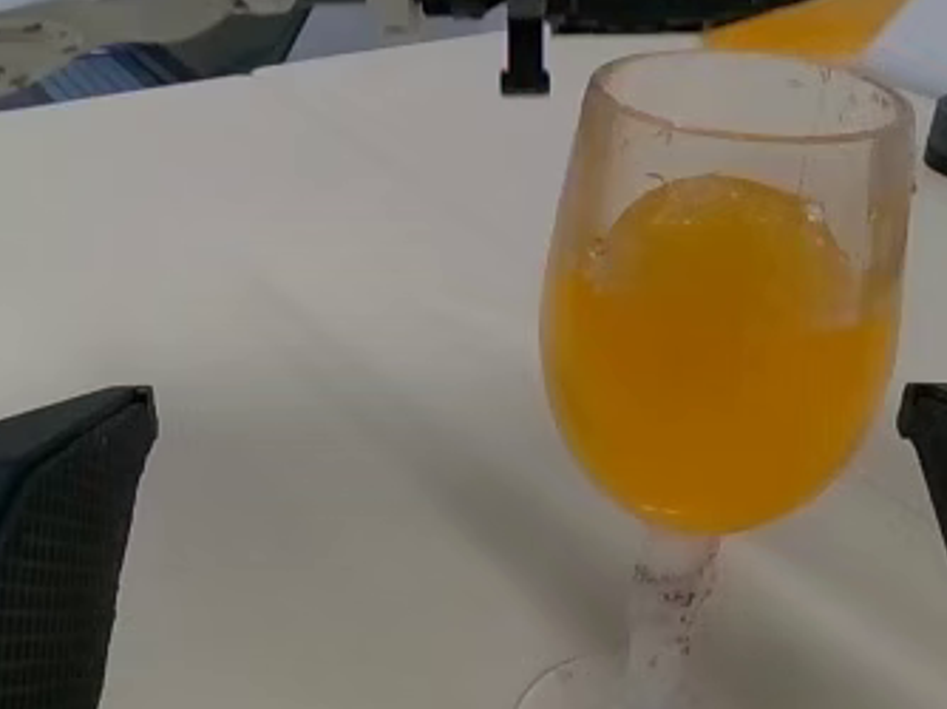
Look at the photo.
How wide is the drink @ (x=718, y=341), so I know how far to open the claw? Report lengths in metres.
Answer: ~0.062 m
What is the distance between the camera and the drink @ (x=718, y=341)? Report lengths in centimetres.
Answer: ~18.9 cm
